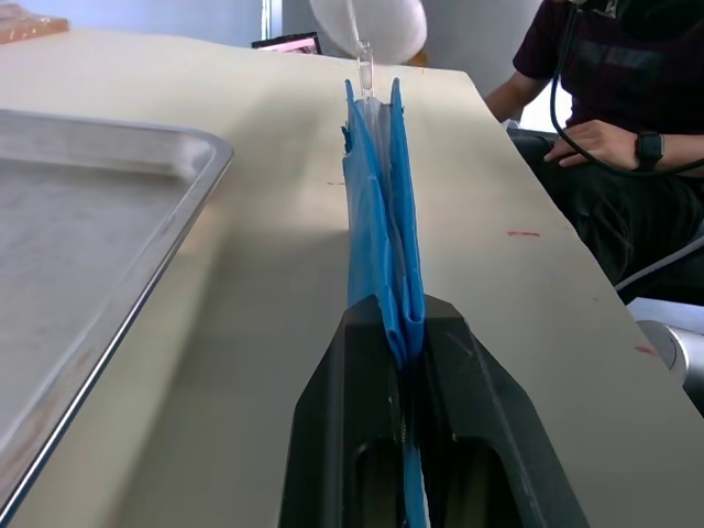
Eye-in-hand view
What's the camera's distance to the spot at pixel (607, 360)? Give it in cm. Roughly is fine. 18 cm
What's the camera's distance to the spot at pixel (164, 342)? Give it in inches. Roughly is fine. 6 in
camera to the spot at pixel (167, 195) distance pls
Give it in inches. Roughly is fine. 10 in
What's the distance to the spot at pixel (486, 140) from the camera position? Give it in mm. 395 mm
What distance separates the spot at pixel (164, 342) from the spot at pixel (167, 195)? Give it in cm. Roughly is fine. 12 cm
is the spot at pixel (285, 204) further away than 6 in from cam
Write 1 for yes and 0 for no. 1
